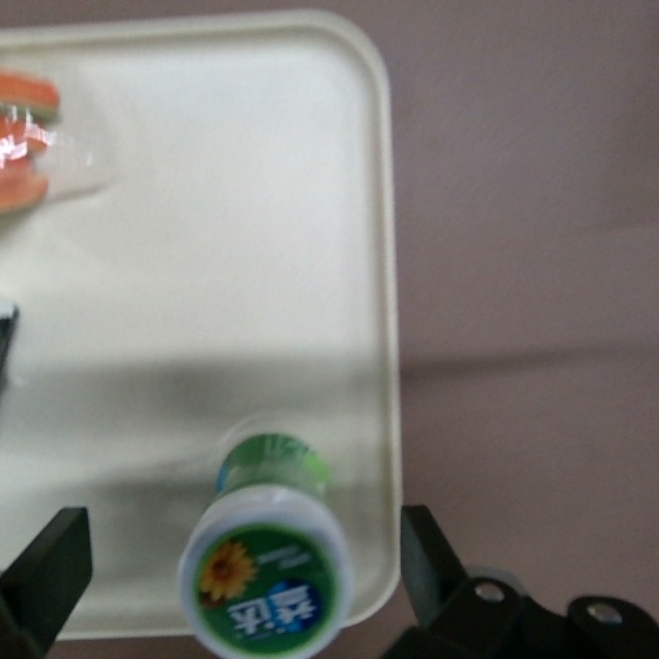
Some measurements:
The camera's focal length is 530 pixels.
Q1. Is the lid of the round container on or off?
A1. The lid is on the container.

Q2. Estimate the camera's range to the green gum @ column 264, row 581. (in cm)
A2. 16.1

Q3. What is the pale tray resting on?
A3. A brownish-mauve surface

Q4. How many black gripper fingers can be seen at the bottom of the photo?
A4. Two

Q5. whats the distance to the cream tray @ column 249, row 207 from the gripper fingers
(in cm)
A5. 13.1

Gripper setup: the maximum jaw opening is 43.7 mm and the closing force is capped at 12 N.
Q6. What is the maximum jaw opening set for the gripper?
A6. The maximum jaw opening is 43.7 mm.

Q7. how much to move the arm left or right and up or down so it lines up with the green gum @ column 264, row 581
(in cm)
A7. right 0.4 / down 2.4

